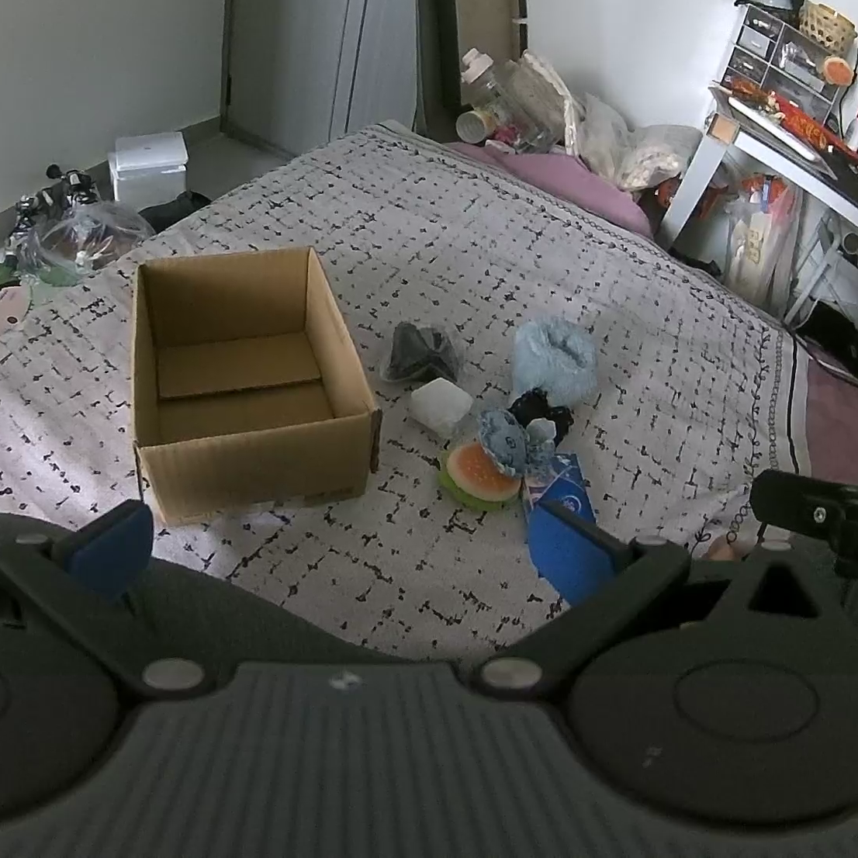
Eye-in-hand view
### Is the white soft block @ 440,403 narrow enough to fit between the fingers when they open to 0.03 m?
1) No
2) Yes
1

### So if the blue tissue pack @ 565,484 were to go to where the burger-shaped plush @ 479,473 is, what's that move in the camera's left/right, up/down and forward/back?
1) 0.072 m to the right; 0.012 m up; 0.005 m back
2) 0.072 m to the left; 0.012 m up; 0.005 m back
2

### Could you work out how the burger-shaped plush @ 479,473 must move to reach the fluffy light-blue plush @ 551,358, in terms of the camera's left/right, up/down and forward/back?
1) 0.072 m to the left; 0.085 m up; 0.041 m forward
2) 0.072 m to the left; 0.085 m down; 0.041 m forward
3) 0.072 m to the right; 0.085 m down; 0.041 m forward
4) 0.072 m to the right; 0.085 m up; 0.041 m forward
4

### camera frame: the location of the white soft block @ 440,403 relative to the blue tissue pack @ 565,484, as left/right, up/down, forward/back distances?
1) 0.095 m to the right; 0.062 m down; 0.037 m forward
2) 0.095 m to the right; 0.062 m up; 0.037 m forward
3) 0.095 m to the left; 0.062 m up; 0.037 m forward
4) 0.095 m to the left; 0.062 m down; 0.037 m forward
3

